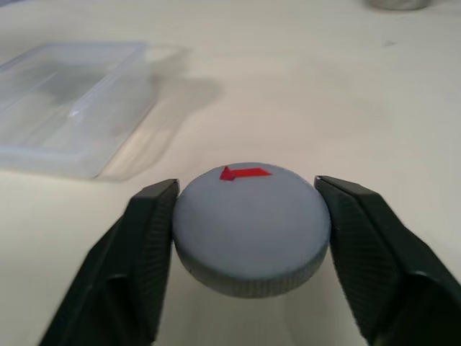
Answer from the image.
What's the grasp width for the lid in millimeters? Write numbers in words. forty-five millimetres
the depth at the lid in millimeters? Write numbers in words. eighty millimetres
